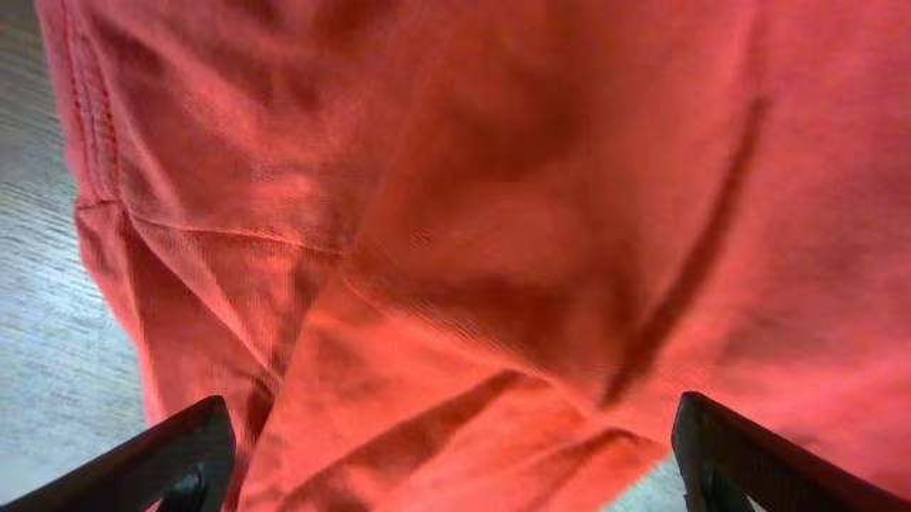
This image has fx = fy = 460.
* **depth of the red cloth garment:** 11.9 cm
